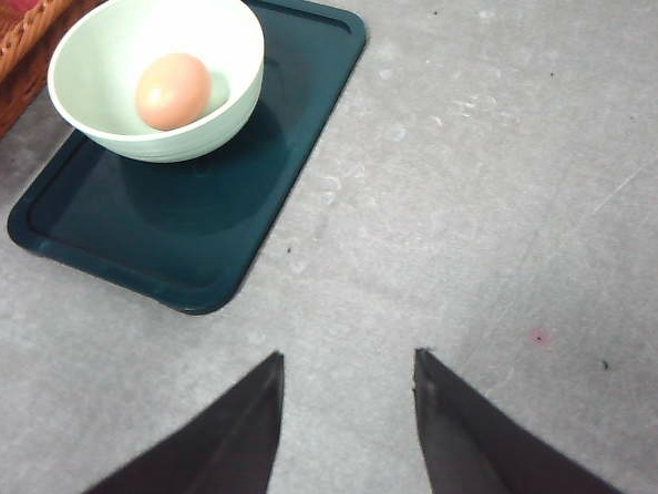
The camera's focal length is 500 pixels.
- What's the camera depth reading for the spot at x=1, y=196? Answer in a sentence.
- The distance from the camera to the spot at x=1, y=196 is 354 mm.
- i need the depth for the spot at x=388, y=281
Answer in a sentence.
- The camera is separated from the spot at x=388, y=281 by 307 mm.
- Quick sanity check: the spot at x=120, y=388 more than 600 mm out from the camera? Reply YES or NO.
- NO
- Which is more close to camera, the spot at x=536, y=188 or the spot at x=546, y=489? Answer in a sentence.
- Of the spot at x=546, y=489 and the spot at x=536, y=188, the one nearer the lens is the spot at x=546, y=489.
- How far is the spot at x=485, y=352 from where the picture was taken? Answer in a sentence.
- Along the camera's viewing axis, the spot at x=485, y=352 is 284 mm out.
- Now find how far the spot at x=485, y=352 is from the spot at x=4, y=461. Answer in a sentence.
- The estimated distance from the spot at x=485, y=352 to the spot at x=4, y=461 is 270 mm.
